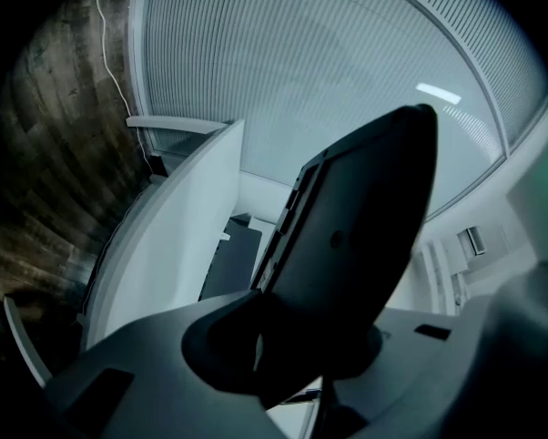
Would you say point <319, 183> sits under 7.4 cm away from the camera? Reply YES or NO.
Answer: NO
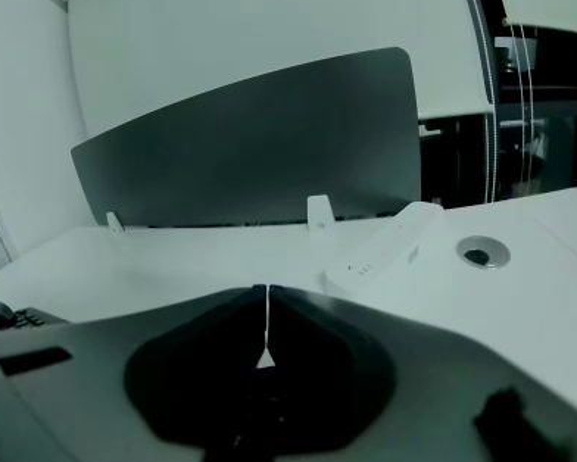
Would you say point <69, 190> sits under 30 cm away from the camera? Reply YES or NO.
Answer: NO
